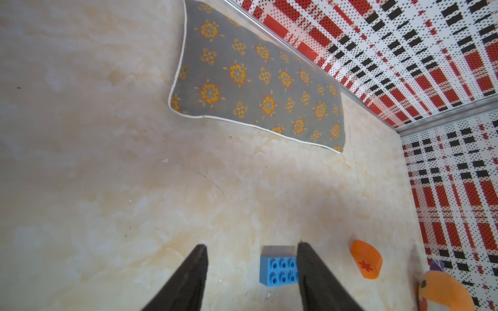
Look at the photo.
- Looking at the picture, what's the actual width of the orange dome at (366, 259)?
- Somewhere near 4.9 cm.
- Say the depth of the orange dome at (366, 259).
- Around 34.4 cm.
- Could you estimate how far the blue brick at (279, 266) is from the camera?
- Approximately 24.4 cm.
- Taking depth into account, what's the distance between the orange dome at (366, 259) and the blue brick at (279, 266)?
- About 21.8 cm apart.
